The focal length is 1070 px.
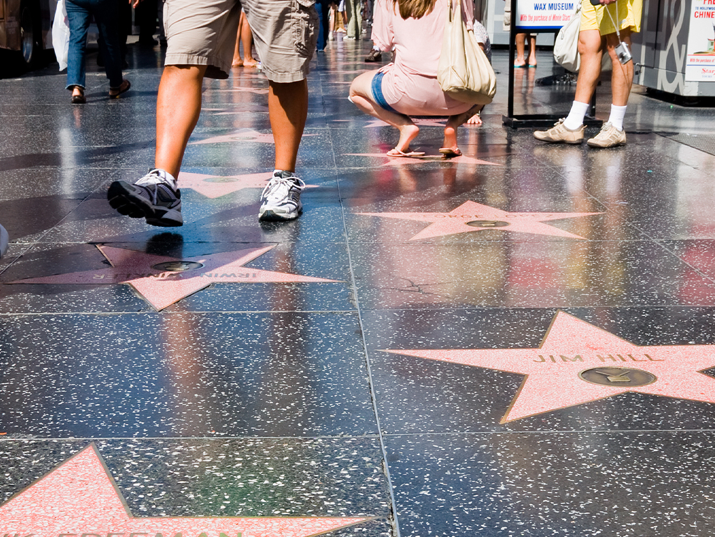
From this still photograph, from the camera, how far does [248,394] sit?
8.18 feet

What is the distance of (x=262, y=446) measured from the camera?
7.17 ft

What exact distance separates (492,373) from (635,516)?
2.53ft

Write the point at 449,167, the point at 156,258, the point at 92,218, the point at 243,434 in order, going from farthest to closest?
the point at 449,167 → the point at 92,218 → the point at 156,258 → the point at 243,434

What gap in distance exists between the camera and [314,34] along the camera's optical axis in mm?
4362

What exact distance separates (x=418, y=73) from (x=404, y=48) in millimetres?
200

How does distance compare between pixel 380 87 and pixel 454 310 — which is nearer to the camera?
pixel 454 310

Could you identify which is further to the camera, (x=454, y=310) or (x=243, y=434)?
(x=454, y=310)

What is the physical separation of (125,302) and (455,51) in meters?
3.41

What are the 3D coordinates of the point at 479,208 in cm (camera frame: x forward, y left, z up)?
(479, -54, 26)

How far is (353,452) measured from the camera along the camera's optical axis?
216cm

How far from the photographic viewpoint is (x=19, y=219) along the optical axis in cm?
451

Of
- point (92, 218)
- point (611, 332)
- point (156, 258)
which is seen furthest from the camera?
point (92, 218)

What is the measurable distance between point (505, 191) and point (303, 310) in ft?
7.42

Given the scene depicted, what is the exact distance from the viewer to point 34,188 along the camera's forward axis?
207 inches

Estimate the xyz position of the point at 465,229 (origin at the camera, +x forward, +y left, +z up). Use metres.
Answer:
(4.35, -0.43, 0.16)

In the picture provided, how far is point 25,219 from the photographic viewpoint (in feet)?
14.8

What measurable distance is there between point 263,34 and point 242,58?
10.4 metres

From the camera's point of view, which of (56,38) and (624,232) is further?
(56,38)

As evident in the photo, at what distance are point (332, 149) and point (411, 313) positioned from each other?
369cm

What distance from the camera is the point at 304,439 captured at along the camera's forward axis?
7.31 ft

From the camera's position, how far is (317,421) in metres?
2.33

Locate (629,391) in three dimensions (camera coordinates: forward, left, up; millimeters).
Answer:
(2555, -629, -285)
